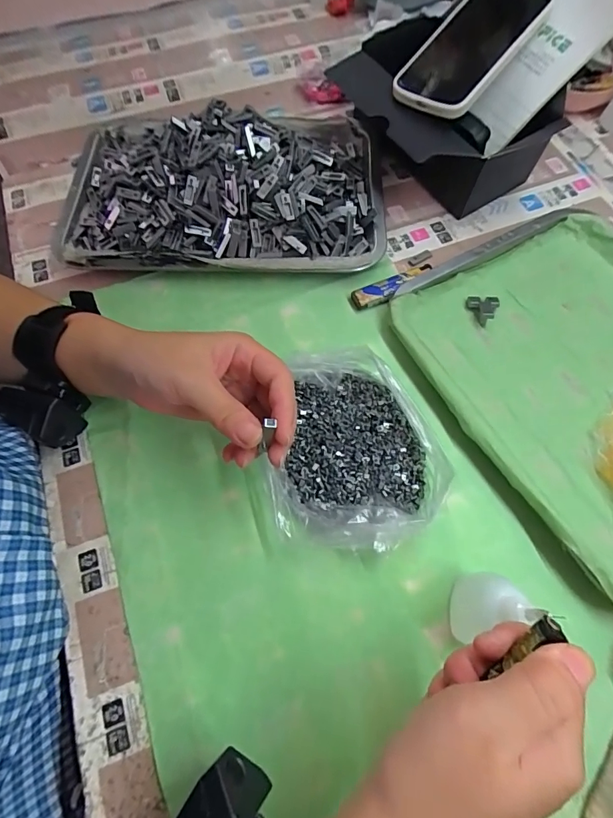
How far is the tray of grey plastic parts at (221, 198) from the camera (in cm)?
40.9
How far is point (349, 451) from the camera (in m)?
0.297
